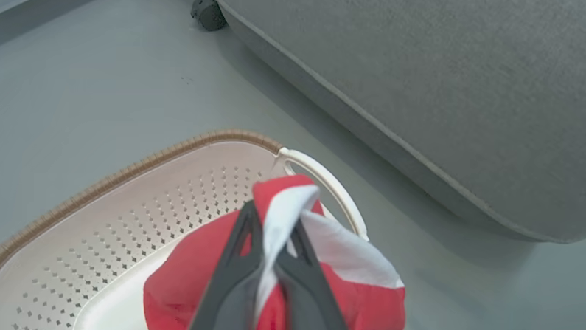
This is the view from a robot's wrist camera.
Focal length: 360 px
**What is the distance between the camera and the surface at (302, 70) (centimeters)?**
The depth is 45.7 centimetres.

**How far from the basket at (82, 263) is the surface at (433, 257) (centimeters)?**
Straight line: 40.9 centimetres.

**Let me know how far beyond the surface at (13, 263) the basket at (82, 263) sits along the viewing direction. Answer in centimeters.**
Around 6.6 centimetres deeper.

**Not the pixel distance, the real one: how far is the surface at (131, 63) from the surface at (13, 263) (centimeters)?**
I'd say 39.0 centimetres.

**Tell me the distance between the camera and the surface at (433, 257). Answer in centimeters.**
It's 47.1 centimetres away.

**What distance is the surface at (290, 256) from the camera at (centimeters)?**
About 8.1 centimetres.

